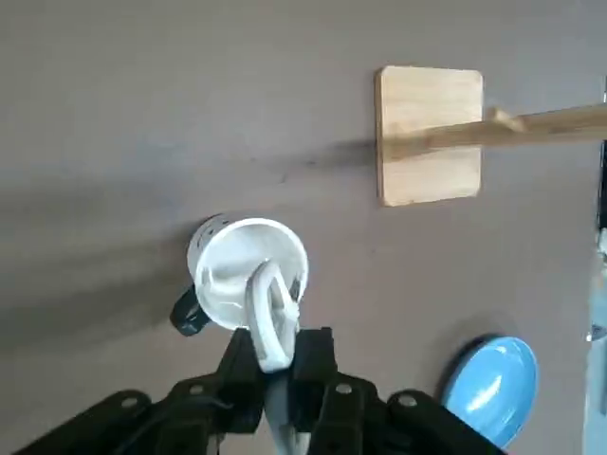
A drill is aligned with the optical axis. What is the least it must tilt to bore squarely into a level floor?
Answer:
25°
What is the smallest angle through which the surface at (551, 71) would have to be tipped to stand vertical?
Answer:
90°
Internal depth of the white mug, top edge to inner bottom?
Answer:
2.9 in
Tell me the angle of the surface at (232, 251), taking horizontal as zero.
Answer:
10°
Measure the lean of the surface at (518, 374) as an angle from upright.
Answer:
75°
